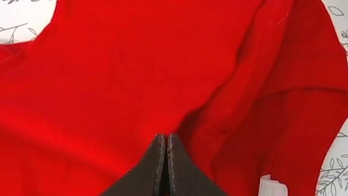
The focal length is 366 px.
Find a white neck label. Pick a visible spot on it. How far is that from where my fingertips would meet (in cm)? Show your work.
Where the fingertips would meet: at (166, 143), depth ≈ 14.9 cm
White neck label: at (272, 190), depth ≈ 21.9 cm
Forward = object depth − fingertip depth = 21.9 − 14.9 = 7.0 cm
Right of the fingertips ≈ 6.3 cm
Down from the fingertips ≈ 3.8 cm
Total distance = √(forward² + right² + down²) = √(7.0² + 6.3² + 3.8²) = 10.2 cm
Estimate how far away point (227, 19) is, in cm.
23.9
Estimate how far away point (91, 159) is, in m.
0.245
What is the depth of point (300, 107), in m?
0.221
